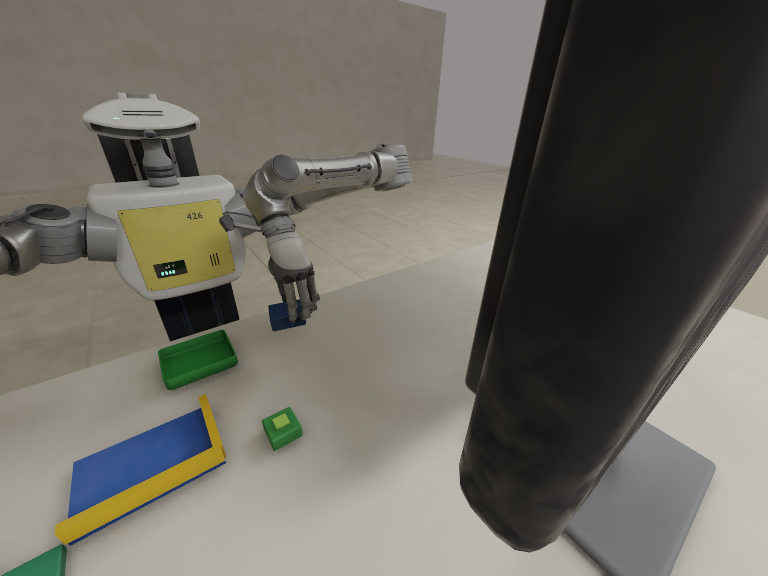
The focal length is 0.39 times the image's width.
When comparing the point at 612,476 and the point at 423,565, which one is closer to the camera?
the point at 423,565

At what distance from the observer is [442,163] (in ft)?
27.695

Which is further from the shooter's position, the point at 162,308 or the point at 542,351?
the point at 162,308

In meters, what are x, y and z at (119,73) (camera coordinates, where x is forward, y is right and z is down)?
(4.742, -3.954, -3.207)

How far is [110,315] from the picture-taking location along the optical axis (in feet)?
6.991

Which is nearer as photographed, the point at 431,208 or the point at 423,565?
the point at 423,565

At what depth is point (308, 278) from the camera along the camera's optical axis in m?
0.599

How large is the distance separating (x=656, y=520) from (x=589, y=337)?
1.636 ft

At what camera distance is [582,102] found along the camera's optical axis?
0.100 metres

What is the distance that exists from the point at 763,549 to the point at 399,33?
8.880 metres

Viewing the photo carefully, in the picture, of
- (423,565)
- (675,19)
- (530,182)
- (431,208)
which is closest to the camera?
(675,19)

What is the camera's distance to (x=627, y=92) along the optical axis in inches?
3.54

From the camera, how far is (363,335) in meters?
0.765

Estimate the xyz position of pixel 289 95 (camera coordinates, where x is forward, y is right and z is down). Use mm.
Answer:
(6215, -1851, -3771)

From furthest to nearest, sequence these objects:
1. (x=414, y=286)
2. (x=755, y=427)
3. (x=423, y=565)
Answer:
1. (x=414, y=286)
2. (x=755, y=427)
3. (x=423, y=565)

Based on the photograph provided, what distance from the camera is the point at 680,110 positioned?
8.3 cm

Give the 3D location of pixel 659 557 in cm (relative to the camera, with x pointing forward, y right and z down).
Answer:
(38.1, 33.1, 32.4)

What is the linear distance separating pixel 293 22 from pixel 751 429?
24.997 ft

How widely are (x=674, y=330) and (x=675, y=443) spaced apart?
0.600m

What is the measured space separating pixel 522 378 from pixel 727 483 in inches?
24.36

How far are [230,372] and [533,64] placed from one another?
2.260ft

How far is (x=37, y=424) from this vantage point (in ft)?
1.750

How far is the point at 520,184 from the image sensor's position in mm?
164
